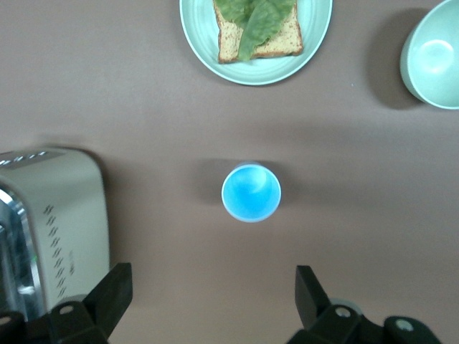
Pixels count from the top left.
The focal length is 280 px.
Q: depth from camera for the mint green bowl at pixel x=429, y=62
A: 38.5 centimeters.
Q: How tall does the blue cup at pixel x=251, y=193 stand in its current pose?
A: 7.7 centimeters.
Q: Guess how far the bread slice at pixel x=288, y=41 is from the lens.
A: 37.1 centimeters.
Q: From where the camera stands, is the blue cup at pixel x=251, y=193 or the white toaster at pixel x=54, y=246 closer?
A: The white toaster.
